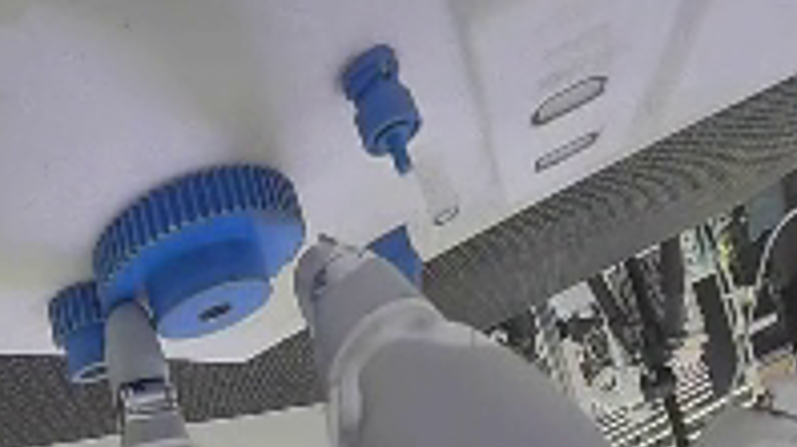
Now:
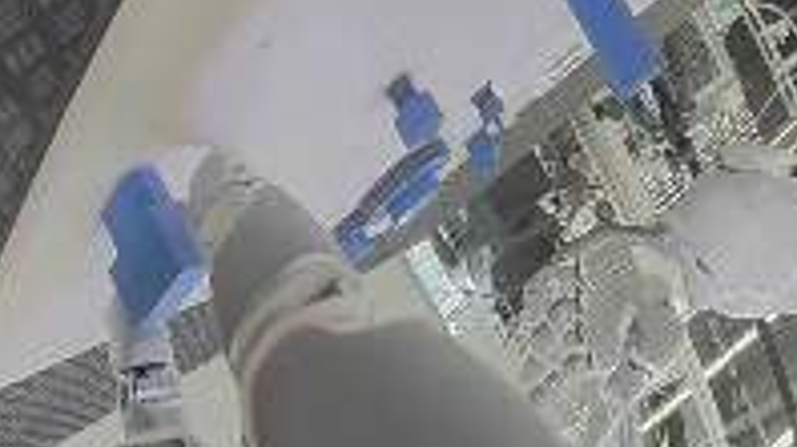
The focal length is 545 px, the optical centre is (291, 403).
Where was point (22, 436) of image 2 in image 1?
out of view
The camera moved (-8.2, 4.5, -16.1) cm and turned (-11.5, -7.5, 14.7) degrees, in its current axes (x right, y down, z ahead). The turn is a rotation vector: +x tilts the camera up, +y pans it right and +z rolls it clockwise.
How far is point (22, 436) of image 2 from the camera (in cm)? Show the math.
Match in image 1: out of view, so can't triangulate
Depth ≈ 25.7 cm
